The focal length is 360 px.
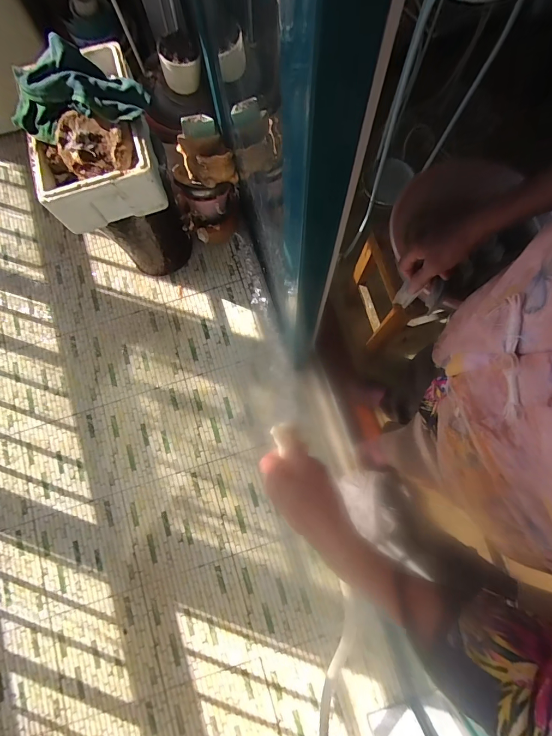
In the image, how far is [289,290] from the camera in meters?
1.241

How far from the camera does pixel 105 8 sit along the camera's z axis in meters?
1.132

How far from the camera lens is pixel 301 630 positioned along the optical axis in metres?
1.106

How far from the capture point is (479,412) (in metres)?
0.269

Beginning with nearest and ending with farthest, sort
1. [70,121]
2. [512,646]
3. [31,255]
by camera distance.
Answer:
1. [512,646]
2. [70,121]
3. [31,255]

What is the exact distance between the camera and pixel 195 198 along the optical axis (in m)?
1.174

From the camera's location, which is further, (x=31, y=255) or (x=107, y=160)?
(x=31, y=255)

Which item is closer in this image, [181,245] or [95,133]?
[95,133]

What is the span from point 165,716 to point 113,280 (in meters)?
1.440

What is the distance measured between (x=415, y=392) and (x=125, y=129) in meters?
0.961

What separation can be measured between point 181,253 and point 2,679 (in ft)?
4.892

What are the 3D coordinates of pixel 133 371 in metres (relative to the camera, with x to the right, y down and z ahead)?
(-0.504, 0.013, 1.273)

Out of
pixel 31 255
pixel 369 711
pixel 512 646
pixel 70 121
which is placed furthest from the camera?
pixel 31 255

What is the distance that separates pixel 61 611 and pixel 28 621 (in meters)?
0.112

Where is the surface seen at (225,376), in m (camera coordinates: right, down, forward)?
(-0.180, 0.030, 1.278)

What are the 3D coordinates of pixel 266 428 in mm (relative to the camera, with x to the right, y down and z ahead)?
(-33, 213, 1255)

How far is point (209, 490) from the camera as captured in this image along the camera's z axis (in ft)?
3.950

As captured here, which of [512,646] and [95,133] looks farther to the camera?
[95,133]

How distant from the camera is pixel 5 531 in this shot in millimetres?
1189

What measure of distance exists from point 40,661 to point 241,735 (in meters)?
0.655

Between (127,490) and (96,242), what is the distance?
0.941 meters

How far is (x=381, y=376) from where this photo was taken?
4.189ft

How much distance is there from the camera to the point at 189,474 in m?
1.215
